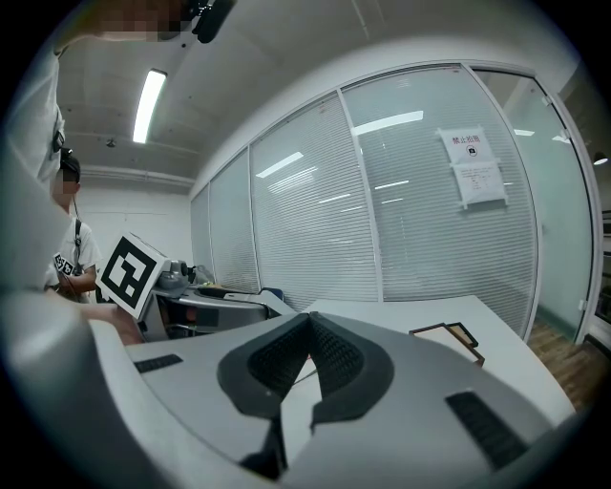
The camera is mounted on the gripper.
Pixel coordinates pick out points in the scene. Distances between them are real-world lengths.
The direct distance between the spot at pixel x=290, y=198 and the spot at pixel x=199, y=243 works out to 224.8 cm.
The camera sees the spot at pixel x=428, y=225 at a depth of 66.4 cm.
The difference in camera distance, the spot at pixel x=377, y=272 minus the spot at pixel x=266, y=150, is -47.0 cm.
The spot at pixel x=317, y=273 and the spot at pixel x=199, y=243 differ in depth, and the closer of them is the spot at pixel x=317, y=273.
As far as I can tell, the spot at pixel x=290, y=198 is 112.9 cm from the camera.
